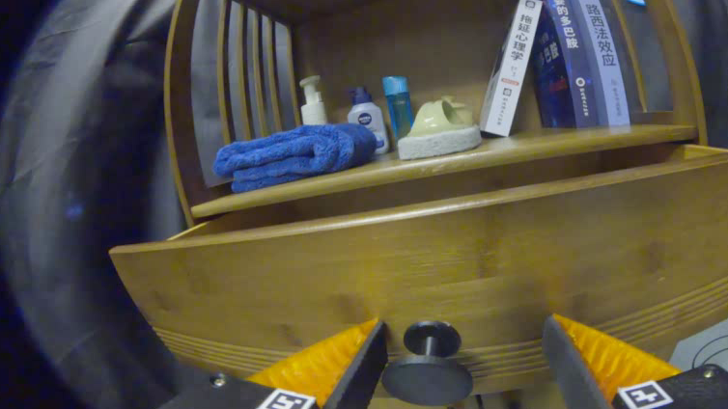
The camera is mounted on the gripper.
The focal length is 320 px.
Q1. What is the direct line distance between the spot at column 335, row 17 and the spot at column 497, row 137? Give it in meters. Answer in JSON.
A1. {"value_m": 0.475}

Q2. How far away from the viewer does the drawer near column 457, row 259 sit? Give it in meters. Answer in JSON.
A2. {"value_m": 0.139}

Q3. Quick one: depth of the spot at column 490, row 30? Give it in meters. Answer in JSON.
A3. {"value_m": 0.494}

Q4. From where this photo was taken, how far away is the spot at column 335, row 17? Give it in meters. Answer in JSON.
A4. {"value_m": 0.570}

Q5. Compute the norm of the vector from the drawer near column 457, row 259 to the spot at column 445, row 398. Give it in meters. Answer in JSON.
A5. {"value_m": 0.079}

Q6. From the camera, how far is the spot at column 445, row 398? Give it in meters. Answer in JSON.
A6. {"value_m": 0.117}

